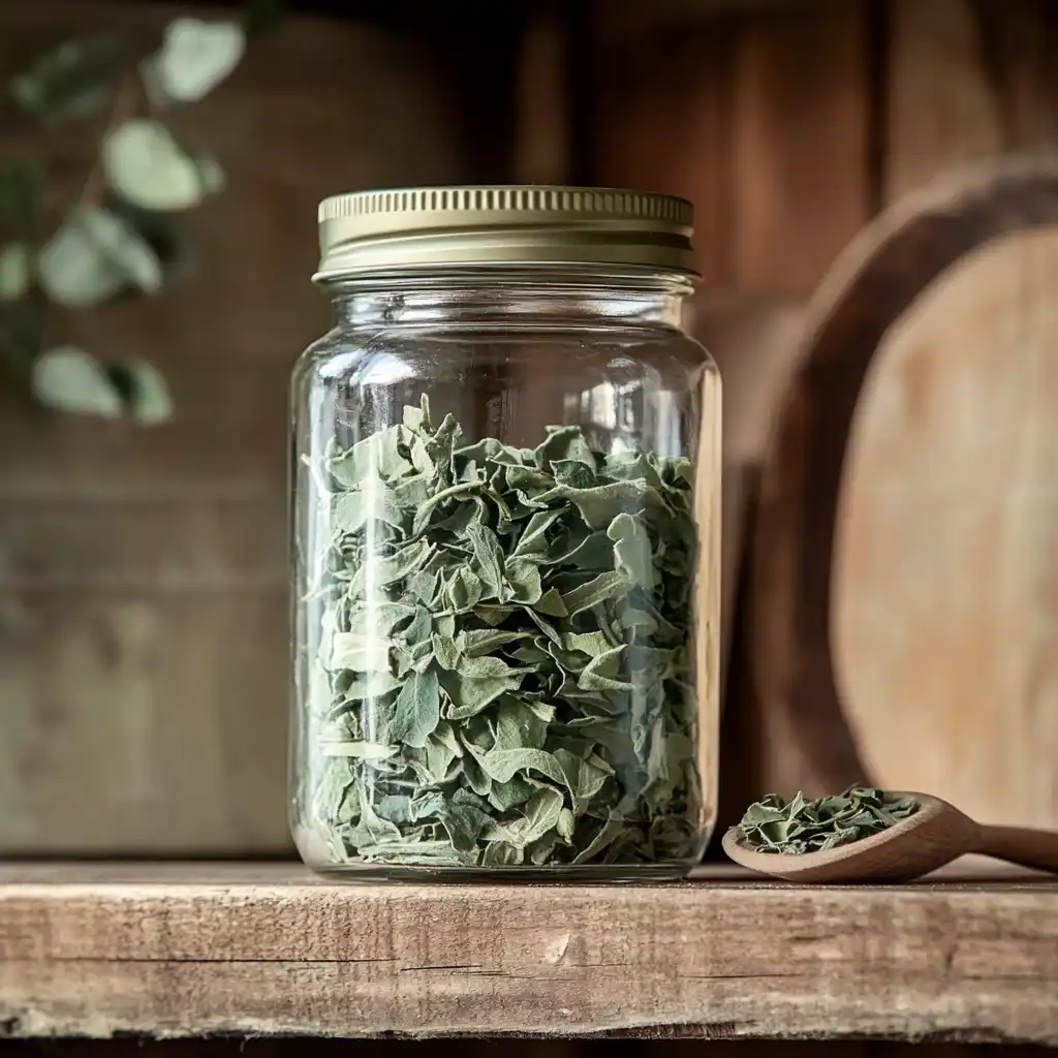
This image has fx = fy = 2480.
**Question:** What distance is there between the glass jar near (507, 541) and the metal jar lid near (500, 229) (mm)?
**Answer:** About 62 mm.

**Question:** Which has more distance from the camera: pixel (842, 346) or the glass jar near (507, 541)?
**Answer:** Pixel (842, 346).

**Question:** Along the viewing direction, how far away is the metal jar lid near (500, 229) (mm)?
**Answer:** About 495 mm.

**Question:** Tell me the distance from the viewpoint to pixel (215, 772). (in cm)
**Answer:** About 64.9 cm.

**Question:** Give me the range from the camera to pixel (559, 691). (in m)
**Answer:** About 0.490 m.

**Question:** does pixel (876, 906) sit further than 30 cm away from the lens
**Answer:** Yep.

